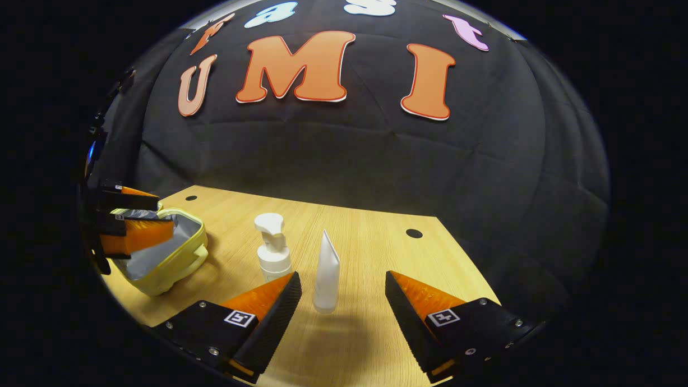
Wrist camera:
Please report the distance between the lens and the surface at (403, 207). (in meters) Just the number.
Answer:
0.613
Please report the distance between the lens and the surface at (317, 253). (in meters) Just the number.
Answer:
0.394
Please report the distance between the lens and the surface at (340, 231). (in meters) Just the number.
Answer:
0.492
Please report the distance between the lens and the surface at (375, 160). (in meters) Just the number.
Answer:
0.533
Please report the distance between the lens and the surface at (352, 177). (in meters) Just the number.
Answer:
0.568
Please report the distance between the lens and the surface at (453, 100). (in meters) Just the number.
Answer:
0.406
